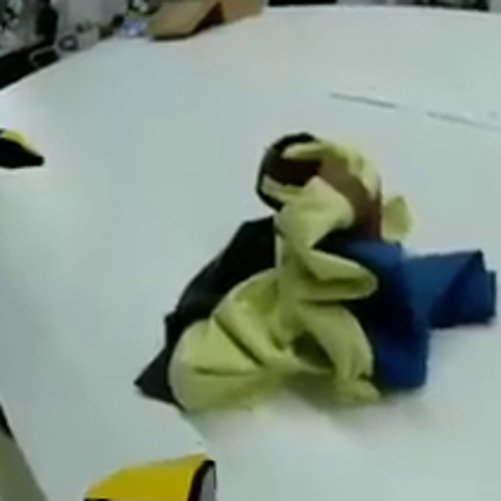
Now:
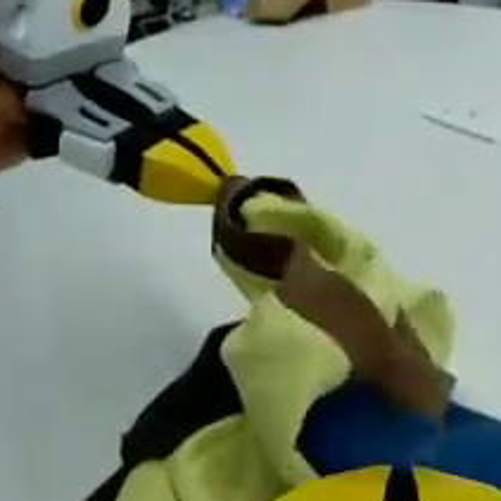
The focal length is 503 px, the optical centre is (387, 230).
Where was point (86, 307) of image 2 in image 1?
[89, 262]
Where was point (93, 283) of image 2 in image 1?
[89, 246]
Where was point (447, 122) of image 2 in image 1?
[352, 96]
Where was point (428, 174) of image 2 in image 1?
[345, 132]
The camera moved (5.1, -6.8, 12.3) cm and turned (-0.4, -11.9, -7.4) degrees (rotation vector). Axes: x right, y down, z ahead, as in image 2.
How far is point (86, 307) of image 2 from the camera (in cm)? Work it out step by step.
Match in image 1: (89, 262)
Lens distortion: too large to triangulate
Depth ≈ 36.3 cm
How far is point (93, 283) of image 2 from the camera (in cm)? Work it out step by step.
Match in image 1: (89, 246)
Lens distortion: too large to triangulate
Depth ≈ 38.9 cm
